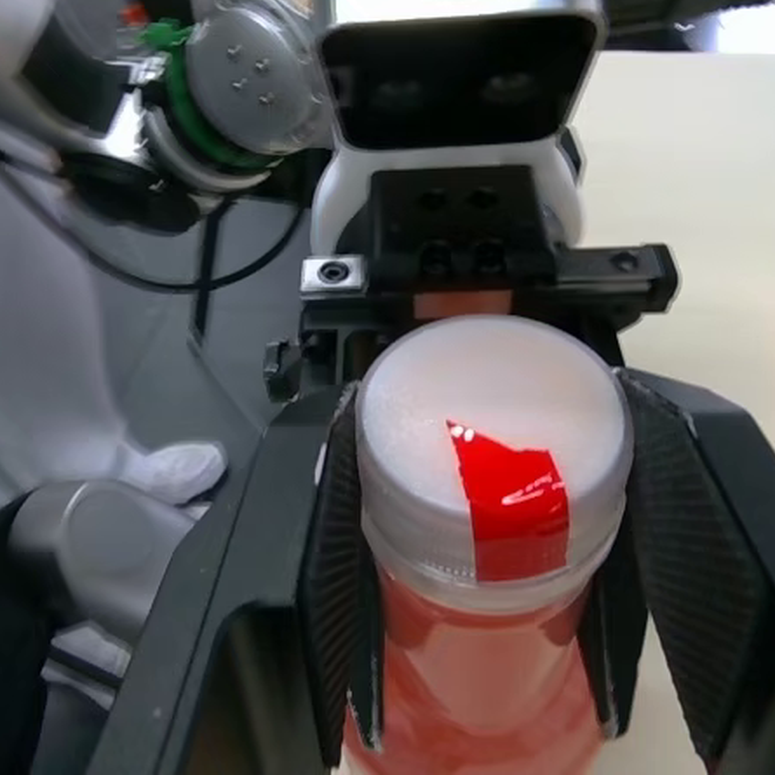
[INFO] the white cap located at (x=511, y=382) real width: 33 mm
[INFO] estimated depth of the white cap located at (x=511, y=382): 94 mm
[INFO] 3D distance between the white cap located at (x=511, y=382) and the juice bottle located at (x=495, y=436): 10 mm
